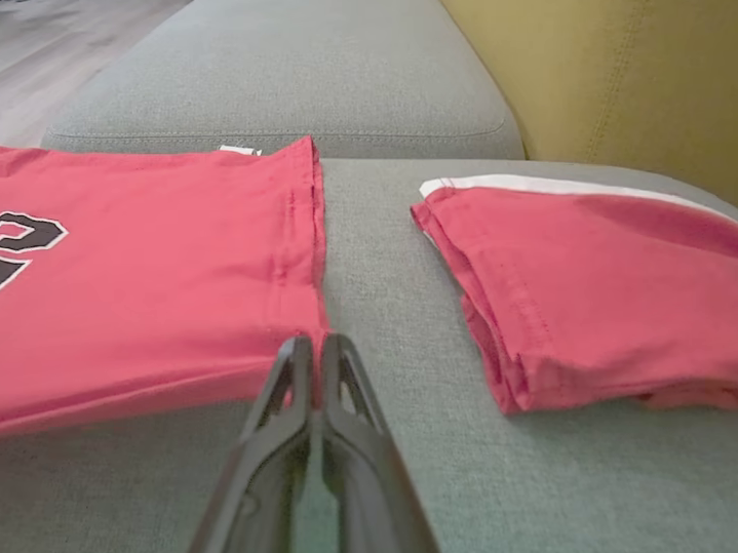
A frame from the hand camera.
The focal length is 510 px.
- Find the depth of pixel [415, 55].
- 66.1 centimeters
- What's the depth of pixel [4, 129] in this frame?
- 137.5 centimeters
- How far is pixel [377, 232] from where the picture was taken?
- 29.1 centimeters
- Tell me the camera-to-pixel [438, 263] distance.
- 26.8 centimeters
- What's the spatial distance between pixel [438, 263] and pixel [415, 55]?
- 47.6 centimeters
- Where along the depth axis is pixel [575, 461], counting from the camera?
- 18.2 centimeters
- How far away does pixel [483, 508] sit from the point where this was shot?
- 16.5 centimeters
